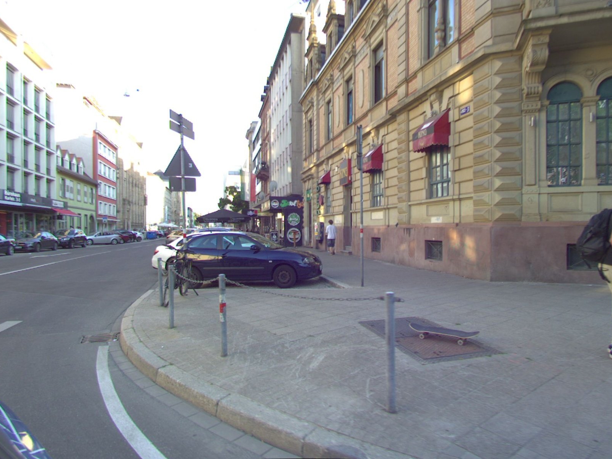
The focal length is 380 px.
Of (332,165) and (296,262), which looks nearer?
(296,262)

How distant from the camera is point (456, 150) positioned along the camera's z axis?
32.8 ft

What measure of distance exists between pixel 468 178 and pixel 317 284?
4.60m

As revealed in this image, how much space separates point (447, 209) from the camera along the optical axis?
10.5 m

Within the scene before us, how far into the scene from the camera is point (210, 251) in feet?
31.8

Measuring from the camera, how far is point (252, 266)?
942 centimetres

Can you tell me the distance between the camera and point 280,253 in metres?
9.42

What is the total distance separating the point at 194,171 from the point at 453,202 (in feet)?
21.7

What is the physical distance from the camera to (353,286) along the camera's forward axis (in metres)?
8.35

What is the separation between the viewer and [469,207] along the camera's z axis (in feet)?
31.5

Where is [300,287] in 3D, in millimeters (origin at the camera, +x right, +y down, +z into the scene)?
(-121, 1359, 9245)

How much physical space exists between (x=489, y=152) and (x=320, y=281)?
5.09m

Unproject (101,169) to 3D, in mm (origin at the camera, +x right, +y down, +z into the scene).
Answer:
(-31657, -9087, 59370)

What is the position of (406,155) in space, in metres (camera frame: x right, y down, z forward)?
(3.28, -2.36, 12.41)

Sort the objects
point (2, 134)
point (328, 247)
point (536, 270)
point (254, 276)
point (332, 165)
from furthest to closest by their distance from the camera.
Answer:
point (2, 134)
point (332, 165)
point (328, 247)
point (254, 276)
point (536, 270)

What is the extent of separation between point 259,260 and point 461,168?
222 inches

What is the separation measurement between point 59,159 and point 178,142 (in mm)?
47171

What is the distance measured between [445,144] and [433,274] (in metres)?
3.65

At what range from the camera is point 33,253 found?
26.7 m

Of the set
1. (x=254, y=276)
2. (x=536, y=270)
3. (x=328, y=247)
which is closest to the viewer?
(x=536, y=270)

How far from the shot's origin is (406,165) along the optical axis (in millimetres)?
12412

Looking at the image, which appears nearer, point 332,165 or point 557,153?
point 557,153

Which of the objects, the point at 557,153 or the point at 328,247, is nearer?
the point at 557,153
